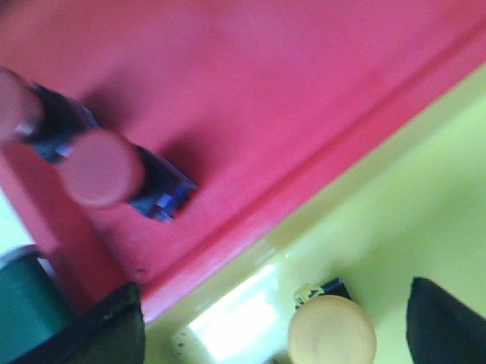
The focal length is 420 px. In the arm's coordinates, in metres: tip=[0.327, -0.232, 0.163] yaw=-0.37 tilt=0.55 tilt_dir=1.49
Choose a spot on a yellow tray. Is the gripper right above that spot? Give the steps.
Yellow tray: pixel (467, 181)
Where the gripper would land: (312, 296)
Error right in the image ~ 0.085 m
Error up in the image ~ 0.061 m
Image right, in the arm's axes = (cos(yaw), sin(yaw)) = (cos(-0.37), sin(-0.37)) = (0.932, -0.362)
Image up, in the arm's axes = (-sin(yaw), cos(yaw)) = (0.362, 0.932)
Move = error right * image right + error up * image up = 0.085 * (0.932, -0.362) + 0.061 * (0.362, 0.932) = (0.101, 0.026) m
Target = tip + move = (0.327, -0.232) + (0.101, 0.026) = (0.428, -0.206) m
Distance to move = sqrt(0.101**2 + 0.026**2) = 0.104 m
Lined up (within 0.02 m)? 0.104 >= 0.02, so no
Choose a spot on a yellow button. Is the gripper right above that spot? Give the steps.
Yellow button: pixel (332, 339)
Where the gripper would land: (312, 296)
Error right in the image ~ 0.008 m
Error up in the image ~ -0.018 m
Image right, in the arm's axes = (cos(yaw), sin(yaw)) = (cos(-0.37), sin(-0.37)) = (0.932, -0.362)
Image up, in the arm's axes = (-sin(yaw), cos(yaw)) = (0.362, 0.932)
Move = error right * image right + error up * image up = 0.008 * (0.932, -0.362) + (-0.018) * (0.362, 0.932) = (0.001, -0.020) m
Target = tip + move = (0.327, -0.232) + (0.001, -0.020) = (0.328, -0.252) m
Distance to move = sqrt(0.001**2 + (-0.020)**2) = 0.02002 m
Lined up (within 0.02 m)? 0.02002 >= 0.02, so no
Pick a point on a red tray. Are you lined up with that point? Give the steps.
Red tray: pixel (259, 95)
Where the gripper would land: (312, 296)
Error right in the image ~ -0.037 m
Error up in the image ~ 0.122 m
Image right, in the arm's axes = (cos(yaw), sin(yaw)) = (cos(-0.37), sin(-0.37)) = (0.932, -0.362)
Image up, in the arm's axes = (-sin(yaw), cos(yaw)) = (0.362, 0.932)
Move = error right * image right + error up * image up = -0.037 * (0.932, -0.362) + 0.122 * (0.362, 0.932) = (0.010, 0.127) m
Target = tip + move = (0.327, -0.232) + (0.010, 0.127) = (0.337, -0.105) m
Distance to move = sqrt(0.010**2 + 0.127**2) = 0.127 m
Lined up (within 0.02 m)? 0.127 >= 0.02, so no
